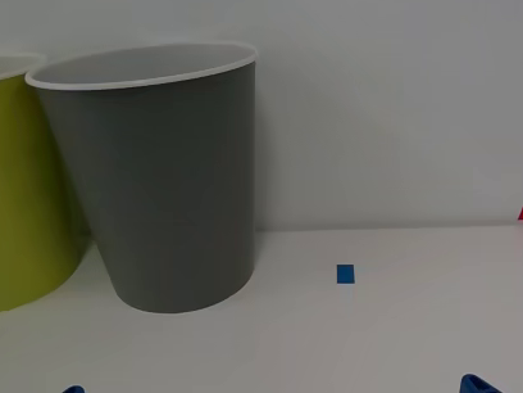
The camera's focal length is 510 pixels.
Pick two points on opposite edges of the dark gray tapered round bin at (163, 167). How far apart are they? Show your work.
Actual size: about 27.6 cm
Edges: (141, 47), (149, 309)
Size in pixels = sqrt((149 - 141)^2 + (309 - 47)^2) = 262 px
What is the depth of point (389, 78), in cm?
54.4
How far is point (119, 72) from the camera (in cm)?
53.1
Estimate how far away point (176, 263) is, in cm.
47.2
